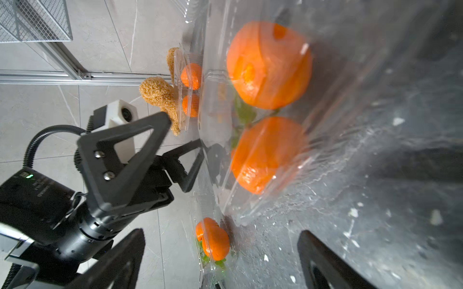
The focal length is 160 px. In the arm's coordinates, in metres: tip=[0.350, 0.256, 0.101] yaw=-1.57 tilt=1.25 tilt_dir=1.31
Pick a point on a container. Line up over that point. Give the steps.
Container: at (187, 75)
Going straight down, the gripper lands at: (333, 209)
Gap right in the picture ≈ -0.319 m
Gap up in the picture ≈ 0.135 m
Picture right, in the arm's axes = (cos(yaw), sin(yaw)) = (cos(-1.57), sin(-1.57)) = (0.001, -1.000)
Picture up, in the arm's axes = (-sin(yaw), cos(yaw)) = (1.000, 0.001)
Move = gap right × picture right + gap up × picture up = -0.319 × (0.001, -1.000) + 0.135 × (1.000, 0.001) = (0.135, 0.319) m
Goal = tip + move = (0.350, 0.256) + (0.135, 0.319) = (0.485, 0.575) m
Distance to move = √(0.135² + 0.319²) = 0.346 m
Already lined up (within 0.02 m)? 0.346 ≥ 0.02, so no
